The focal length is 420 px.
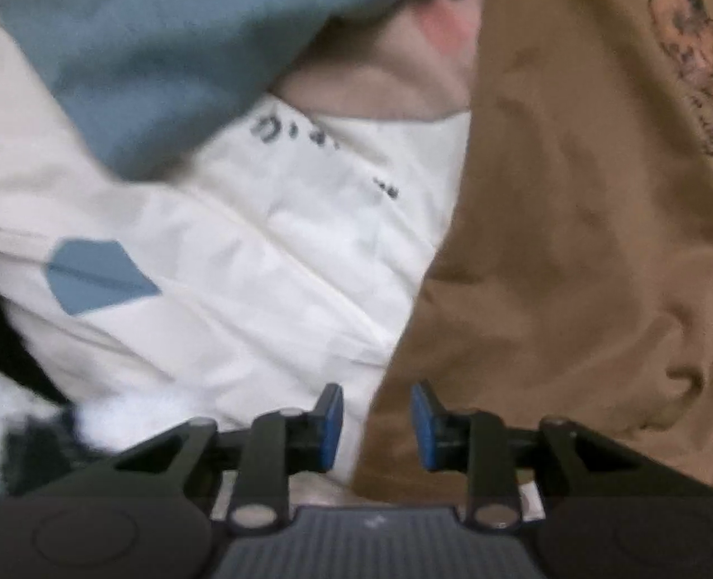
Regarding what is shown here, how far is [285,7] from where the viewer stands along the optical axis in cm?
15.0

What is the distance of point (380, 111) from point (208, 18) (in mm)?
97

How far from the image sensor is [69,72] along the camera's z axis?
0.498ft

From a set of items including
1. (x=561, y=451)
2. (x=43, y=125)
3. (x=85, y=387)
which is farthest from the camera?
(x=85, y=387)

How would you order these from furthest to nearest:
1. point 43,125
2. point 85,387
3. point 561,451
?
point 85,387 > point 43,125 > point 561,451

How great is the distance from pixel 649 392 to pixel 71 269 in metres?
0.317

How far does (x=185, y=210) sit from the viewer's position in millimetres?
196

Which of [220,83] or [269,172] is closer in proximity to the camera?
[220,83]

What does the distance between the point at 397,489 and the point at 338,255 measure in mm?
124

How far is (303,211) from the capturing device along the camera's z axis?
0.201 m

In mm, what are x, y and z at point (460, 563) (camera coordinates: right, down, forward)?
(14, 39, 48)

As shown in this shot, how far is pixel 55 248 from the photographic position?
7.00 inches

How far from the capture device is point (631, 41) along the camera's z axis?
189mm

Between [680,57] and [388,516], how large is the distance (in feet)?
1.098

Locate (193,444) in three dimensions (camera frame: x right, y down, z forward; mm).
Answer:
(-36, 33, 80)

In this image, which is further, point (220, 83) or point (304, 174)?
point (304, 174)

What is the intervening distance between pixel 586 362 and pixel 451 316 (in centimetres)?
7.9

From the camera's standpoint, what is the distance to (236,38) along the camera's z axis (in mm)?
154

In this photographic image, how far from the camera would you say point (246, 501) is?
62 millimetres

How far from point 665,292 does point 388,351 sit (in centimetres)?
16.6

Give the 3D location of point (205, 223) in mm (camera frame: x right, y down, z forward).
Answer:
(-77, -34, 198)

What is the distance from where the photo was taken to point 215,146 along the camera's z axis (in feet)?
0.632
